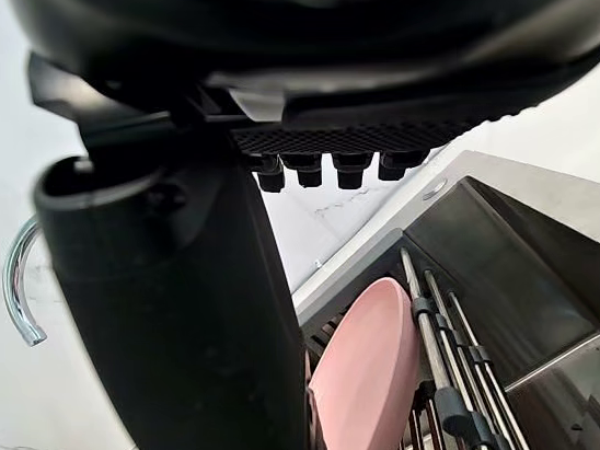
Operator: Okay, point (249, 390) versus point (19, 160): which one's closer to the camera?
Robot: point (249, 390)
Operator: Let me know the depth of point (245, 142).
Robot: 7.0 cm
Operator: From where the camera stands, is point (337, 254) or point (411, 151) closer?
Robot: point (411, 151)
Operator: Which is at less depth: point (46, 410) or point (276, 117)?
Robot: point (276, 117)
